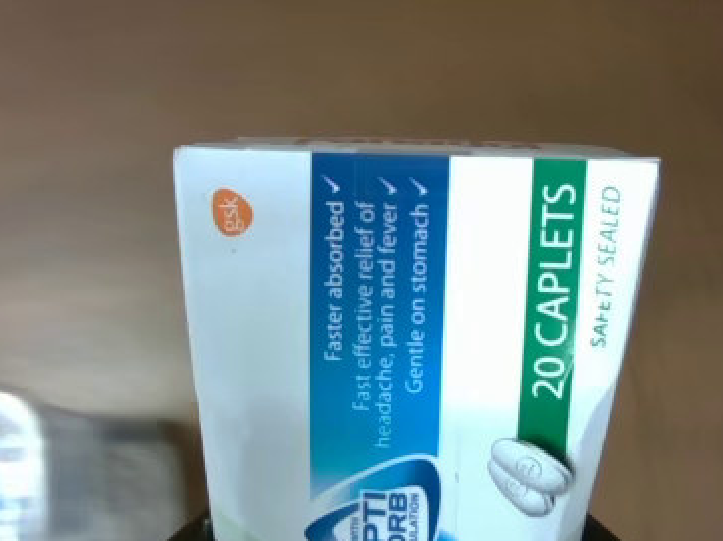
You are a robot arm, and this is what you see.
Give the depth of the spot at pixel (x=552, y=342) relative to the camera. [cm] 7.1 centimeters
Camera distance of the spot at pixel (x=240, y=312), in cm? 7.5 centimeters
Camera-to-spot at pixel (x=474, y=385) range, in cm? 7.3 centimeters
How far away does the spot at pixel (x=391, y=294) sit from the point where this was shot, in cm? 7.2 centimeters
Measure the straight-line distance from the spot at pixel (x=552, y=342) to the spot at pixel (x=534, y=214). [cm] 1.5 centimeters
